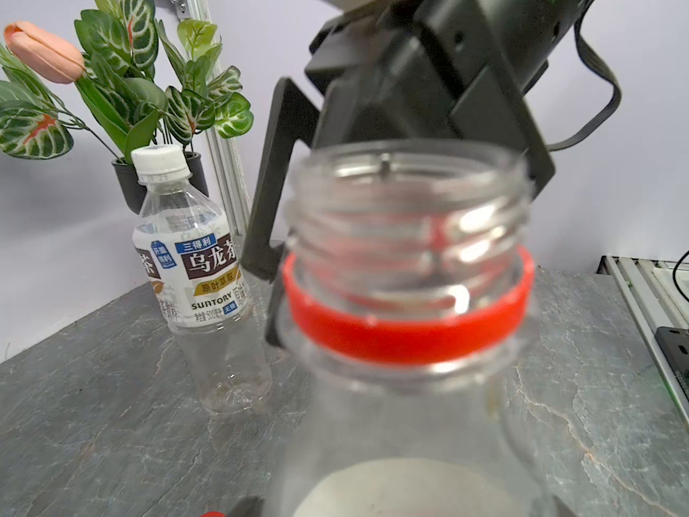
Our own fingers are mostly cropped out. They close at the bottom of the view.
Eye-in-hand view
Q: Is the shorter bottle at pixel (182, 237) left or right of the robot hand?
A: left
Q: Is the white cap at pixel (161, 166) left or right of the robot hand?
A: left
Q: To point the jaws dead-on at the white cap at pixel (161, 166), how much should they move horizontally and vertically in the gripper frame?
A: 0.152 m left, then 0.061 m up
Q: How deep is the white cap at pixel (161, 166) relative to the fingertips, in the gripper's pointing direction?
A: 0.190 m
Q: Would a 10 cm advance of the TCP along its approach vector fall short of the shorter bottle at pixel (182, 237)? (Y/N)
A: Y
